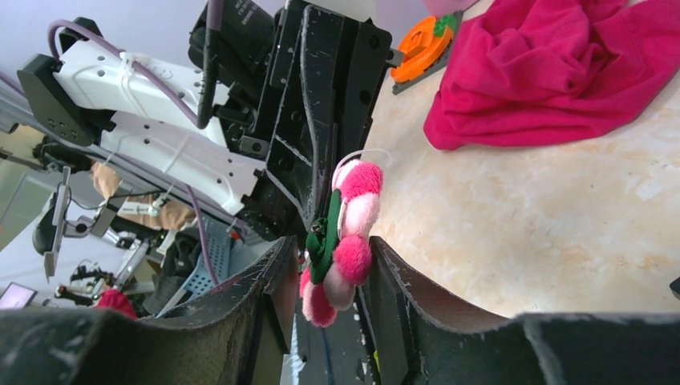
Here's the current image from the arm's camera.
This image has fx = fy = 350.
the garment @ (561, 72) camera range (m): 0.281
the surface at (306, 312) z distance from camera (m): 0.137
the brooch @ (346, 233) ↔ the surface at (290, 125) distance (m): 0.106
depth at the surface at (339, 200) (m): 0.137
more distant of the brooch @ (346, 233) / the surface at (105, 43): surface at (105, 43)
